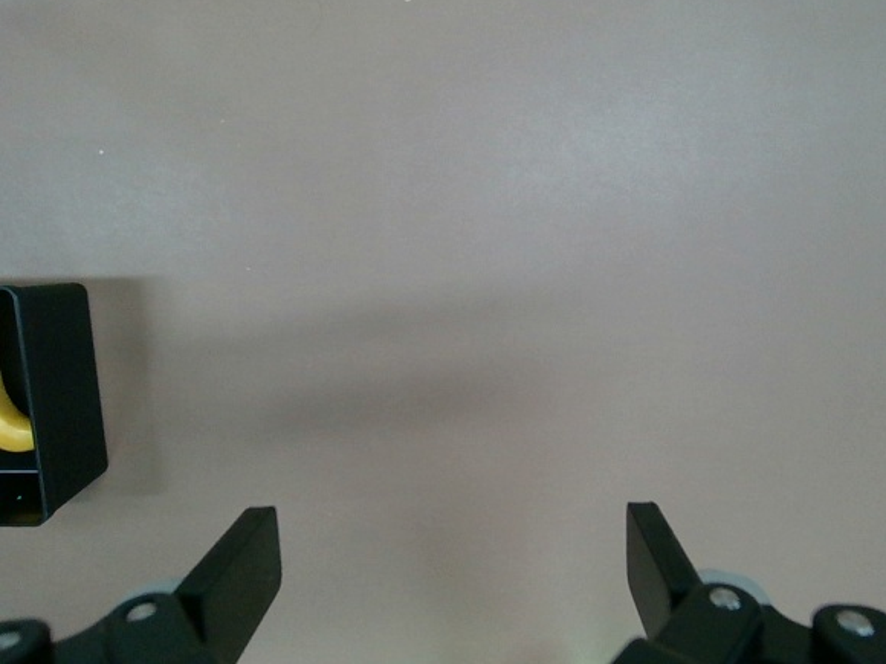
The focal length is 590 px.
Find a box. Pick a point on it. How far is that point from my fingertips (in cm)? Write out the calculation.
Where the fingertips would meet: pixel (453, 515), depth ≈ 16.4 cm
Box: pixel (54, 391), depth ≈ 59.4 cm
Ahead = object depth - fingertip depth = 59.4 - 16.4 = 43.0 cm
Right of the fingertips ≈ -43.4 cm
Down from the fingertips ≈ 3.3 cm
Distance = √(ahead² + right² + down²) = √(43.0² + (-43.4)² + 3.3²) = 61.2 cm
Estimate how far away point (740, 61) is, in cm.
57.5
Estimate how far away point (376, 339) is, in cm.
63.8
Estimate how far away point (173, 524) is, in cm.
68.5
